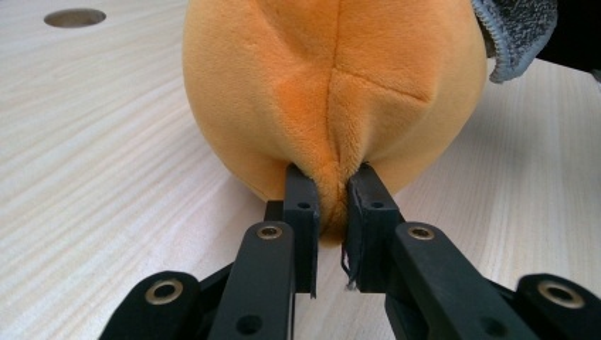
which is deeper the spot at pixel (580, 237) or the orange plush toy @ (333, 91) -> the spot at pixel (580, 237)
Which one is more distant from the lens: the spot at pixel (146, 109) or the spot at pixel (311, 126)? -> the spot at pixel (146, 109)
Is the spot at pixel (13, 173) more in the foreground than the spot at pixel (268, 252)? Return a boolean. -> false
Tell me the distance between the camera and the spot at pixel (387, 82). Report lengths in cm. No need to be exact. -> 8 cm
Give the depth of the spot at pixel (29, 255) relative to the camera. Report lengths in cm. No need to be exact. -> 12 cm
Using depth, how far is the orange plush toy @ (333, 91) from the spot at pixel (268, 252)? Report lengths in cm. No need to be exact. -> 5 cm
How far is the spot at pixel (580, 237) to the spot at pixel (146, 109)? Report lengths in cm. No need to be exact. -> 26 cm
Straight-line distance, the spot at pixel (29, 255) to the spot at pixel (13, 173)? Report lengths in cm. No need to be exact. -> 5 cm
